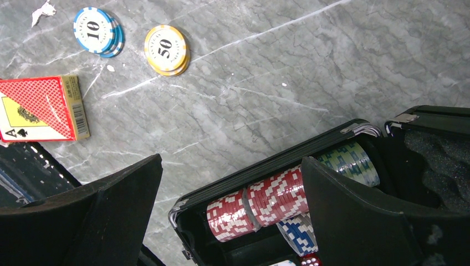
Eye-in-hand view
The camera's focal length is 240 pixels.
How far into the scene is the yellow disc at x=165, y=49, counting from the camera (cm)? No need to be exact.
22

Left of the end effector or right of it, where's the yellow disc at x=165, y=49?
left

Sideways distance, fingertips to the whitish poker chip at x=93, y=31 (cm)? No need to be exact. Positive means right.
-13

What is the remaining forward travel for the fingers to reach the whitish poker chip at x=93, y=31 (cm)? No need to be exact.
13

